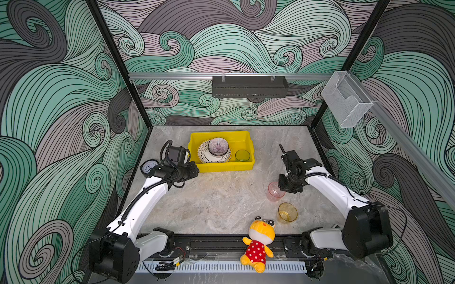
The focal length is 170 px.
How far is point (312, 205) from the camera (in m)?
0.876
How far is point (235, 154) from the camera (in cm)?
96.6
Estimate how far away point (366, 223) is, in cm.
41.0
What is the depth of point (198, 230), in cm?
80.1
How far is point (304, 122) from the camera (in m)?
1.267
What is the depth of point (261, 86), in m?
0.967
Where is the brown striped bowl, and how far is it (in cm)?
(217, 146), 102.5 cm
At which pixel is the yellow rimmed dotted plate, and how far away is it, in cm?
(204, 155), 102.7 cm
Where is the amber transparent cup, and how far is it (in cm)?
(287, 214), 83.5 cm
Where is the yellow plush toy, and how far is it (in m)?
(261, 233), 0.718 m
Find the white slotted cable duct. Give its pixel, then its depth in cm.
(290, 266), 71.0 cm
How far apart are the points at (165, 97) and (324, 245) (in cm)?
107.9
